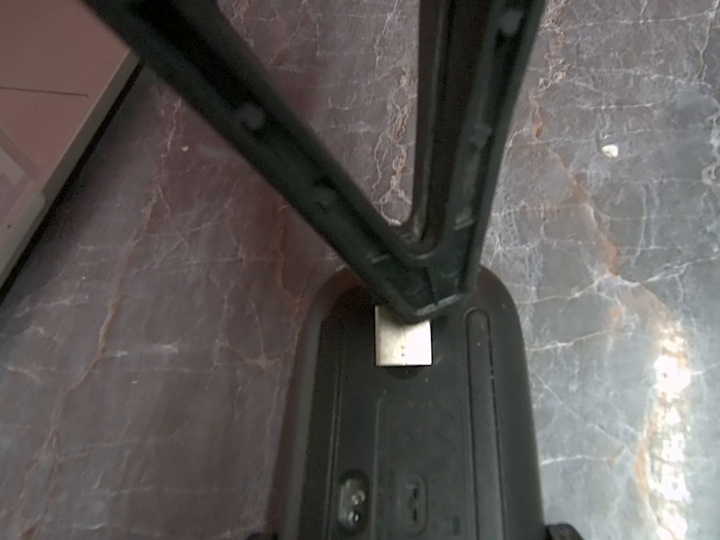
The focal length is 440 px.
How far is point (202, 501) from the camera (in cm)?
11.2
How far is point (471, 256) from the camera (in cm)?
8.1
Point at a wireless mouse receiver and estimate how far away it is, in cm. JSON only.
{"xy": [403, 337], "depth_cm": 9.4}
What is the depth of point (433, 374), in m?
0.092
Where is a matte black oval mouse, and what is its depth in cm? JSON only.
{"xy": [397, 488], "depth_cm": 8.3}
